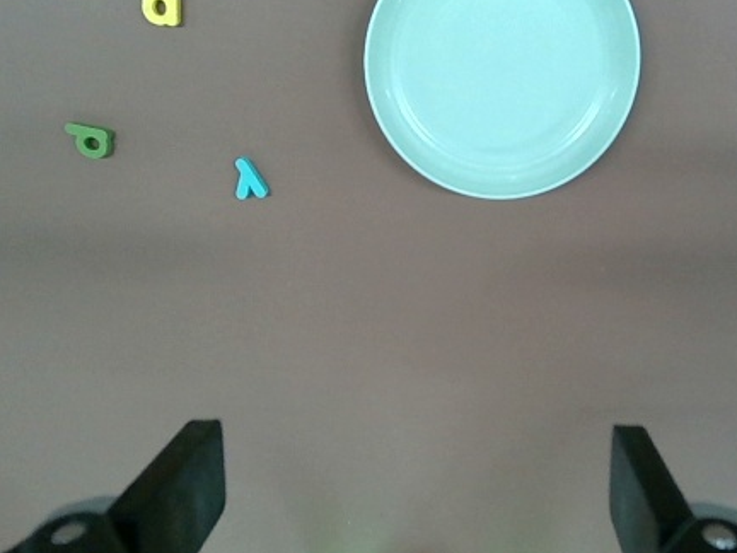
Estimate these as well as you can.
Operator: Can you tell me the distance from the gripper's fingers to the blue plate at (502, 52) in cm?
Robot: about 37.1 centimeters
